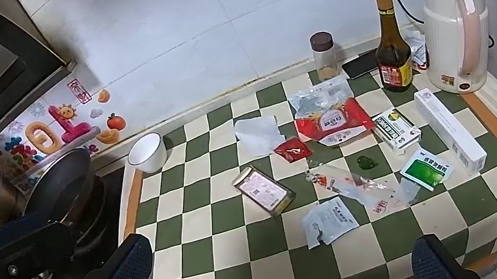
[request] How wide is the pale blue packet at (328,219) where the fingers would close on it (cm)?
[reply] 8.5 centimetres
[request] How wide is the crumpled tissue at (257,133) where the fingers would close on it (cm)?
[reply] 10.0 centimetres
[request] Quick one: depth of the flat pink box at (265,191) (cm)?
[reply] 59.4 centimetres
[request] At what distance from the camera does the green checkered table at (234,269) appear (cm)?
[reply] 51.0 centimetres
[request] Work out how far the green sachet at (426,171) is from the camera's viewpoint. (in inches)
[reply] 20.0 inches
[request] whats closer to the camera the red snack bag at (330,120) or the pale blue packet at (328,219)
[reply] the pale blue packet
